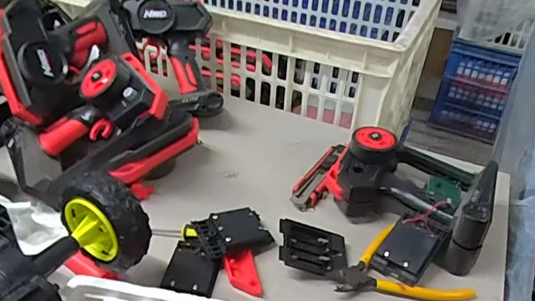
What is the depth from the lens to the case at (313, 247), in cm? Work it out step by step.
Opposite edges: (282, 240), (347, 260)
Physical size across the view ~ 7.4 cm
Apparent size = sqrt((347 - 282)**2 + (260 - 240)**2) = 68 px
Focal length ~ 460 px
Depth = focal length * physical size / apparent size = 460 * 7.4 / 68 = 50.1 cm
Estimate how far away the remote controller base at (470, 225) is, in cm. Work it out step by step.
Opposite edges: (495, 162), (451, 273)
Physical size across the view ~ 14.0 cm
Apparent size = sqrt((495 - 451)**2 + (273 - 162)**2) = 119 px
Depth = focal length * physical size / apparent size = 460 * 14.0 / 119 = 54.1 cm
